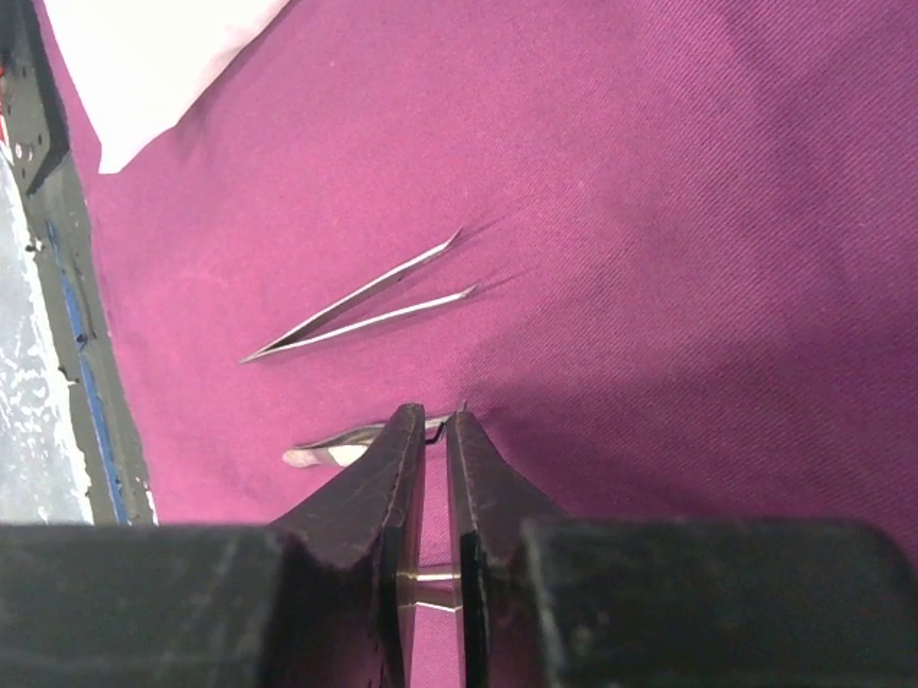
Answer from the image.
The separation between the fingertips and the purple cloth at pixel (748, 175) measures eight centimetres.
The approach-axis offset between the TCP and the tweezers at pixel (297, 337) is five centimetres.
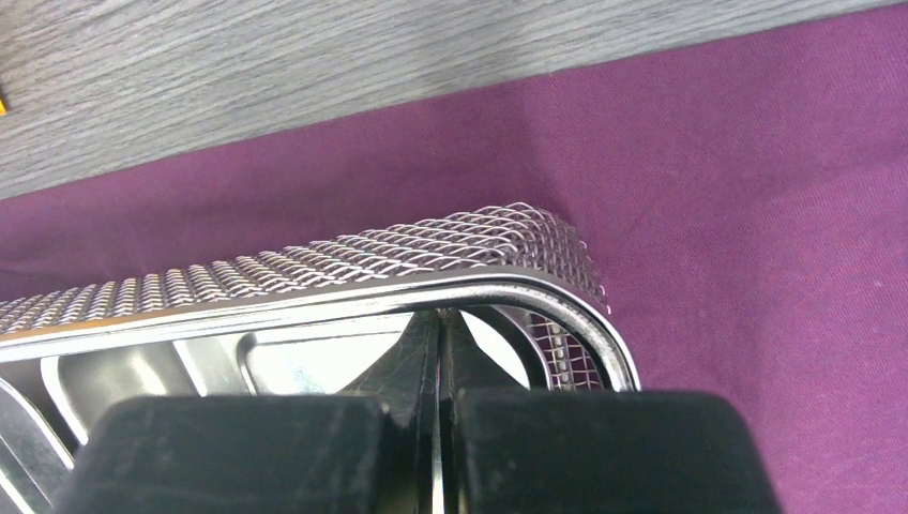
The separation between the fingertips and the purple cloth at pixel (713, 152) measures nine centimetres.
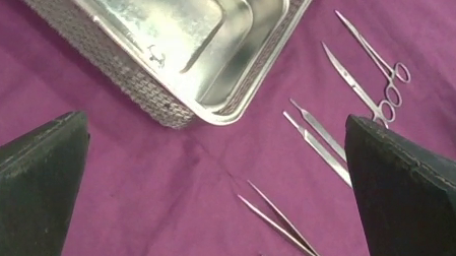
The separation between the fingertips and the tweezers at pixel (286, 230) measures twenty-seven centimetres.
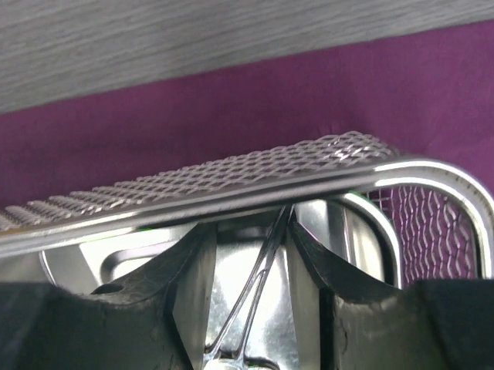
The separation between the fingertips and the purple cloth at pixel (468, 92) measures eleven centimetres.
